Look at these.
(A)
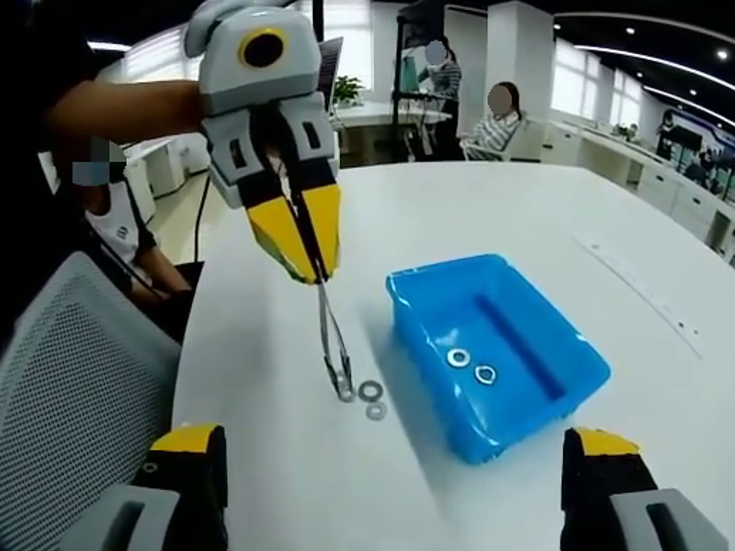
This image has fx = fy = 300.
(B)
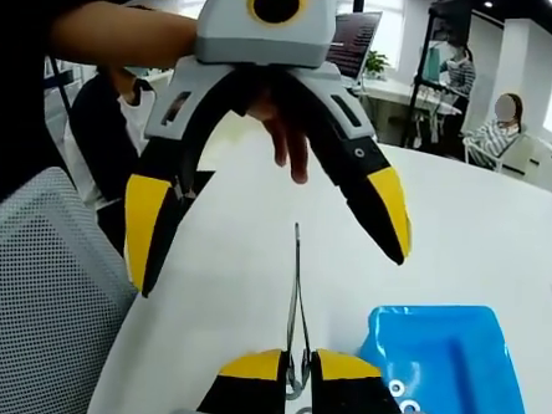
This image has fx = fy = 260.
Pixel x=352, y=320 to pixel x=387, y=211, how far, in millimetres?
143
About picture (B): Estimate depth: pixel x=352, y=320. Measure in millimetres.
220
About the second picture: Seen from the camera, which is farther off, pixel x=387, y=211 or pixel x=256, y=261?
pixel x=256, y=261
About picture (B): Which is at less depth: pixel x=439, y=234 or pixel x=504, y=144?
pixel x=439, y=234
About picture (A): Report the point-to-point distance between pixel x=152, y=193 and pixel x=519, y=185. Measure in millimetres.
4235
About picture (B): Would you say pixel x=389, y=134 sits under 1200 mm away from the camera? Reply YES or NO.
NO
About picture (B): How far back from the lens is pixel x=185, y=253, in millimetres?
288
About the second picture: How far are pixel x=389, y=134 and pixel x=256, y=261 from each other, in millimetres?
2531
